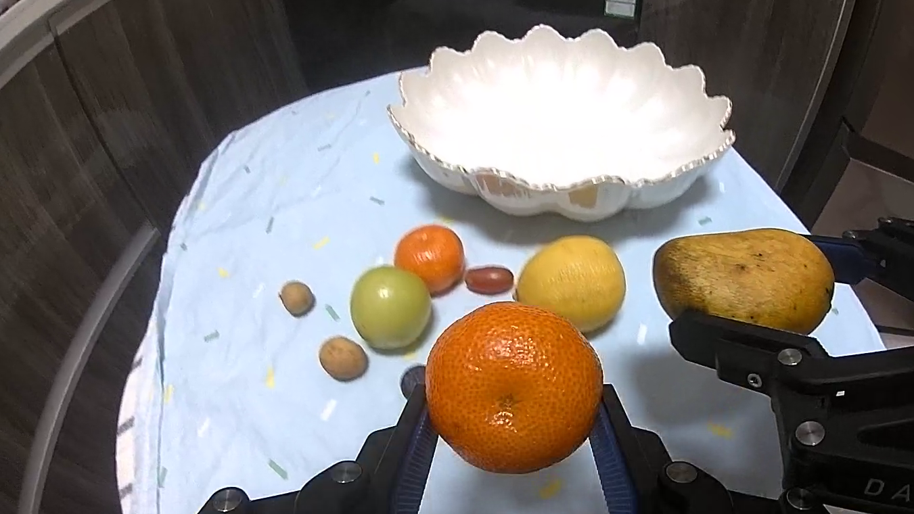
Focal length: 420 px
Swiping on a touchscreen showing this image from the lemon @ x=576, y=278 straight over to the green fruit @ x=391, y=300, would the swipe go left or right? left
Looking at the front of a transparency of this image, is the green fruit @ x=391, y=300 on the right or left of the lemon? left
